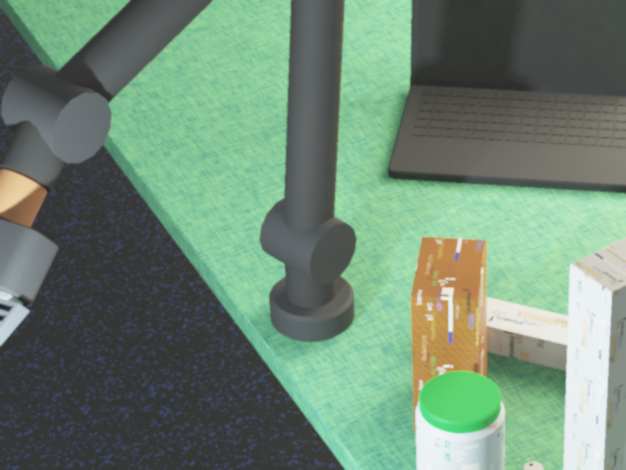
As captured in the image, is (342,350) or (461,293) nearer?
(461,293)

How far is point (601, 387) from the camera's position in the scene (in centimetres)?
184.4

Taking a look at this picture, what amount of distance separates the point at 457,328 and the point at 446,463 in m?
0.137

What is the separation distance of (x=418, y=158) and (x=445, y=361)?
50.0 cm

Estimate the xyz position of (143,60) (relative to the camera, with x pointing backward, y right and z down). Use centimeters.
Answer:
(-190.2, -16.0, -16.5)

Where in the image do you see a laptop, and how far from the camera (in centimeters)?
(515, 94), 256.7 centimeters

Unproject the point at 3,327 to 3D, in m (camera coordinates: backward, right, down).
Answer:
(-1.818, -0.279, 0.083)

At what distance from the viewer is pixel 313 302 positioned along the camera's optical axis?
2.188 metres

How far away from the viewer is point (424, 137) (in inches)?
98.34

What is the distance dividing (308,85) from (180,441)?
46.02 inches

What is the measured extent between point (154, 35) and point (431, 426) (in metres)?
0.455

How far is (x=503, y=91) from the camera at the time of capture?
2576 millimetres

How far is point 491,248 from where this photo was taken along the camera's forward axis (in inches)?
91.51

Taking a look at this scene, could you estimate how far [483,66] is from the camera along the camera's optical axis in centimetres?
257.2

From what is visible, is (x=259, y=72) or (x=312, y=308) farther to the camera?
(x=259, y=72)

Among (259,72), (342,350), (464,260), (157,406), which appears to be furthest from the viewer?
(157,406)

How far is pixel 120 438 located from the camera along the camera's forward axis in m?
3.113

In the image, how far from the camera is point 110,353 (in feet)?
10.769
